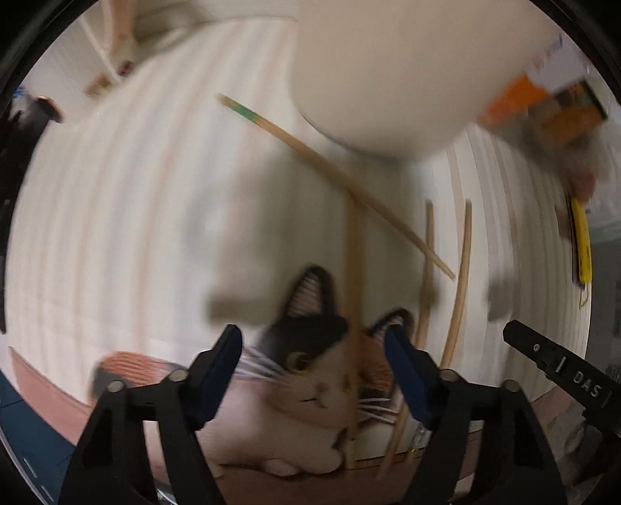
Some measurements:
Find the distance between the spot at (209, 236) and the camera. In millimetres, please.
151 millimetres
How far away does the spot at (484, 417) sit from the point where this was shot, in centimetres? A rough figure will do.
5 centimetres
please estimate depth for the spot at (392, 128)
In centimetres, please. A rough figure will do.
13 centimetres
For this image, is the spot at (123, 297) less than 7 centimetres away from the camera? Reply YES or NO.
NO
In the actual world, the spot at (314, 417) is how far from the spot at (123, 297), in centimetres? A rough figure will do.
17 centimetres
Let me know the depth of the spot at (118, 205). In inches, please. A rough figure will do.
6 inches
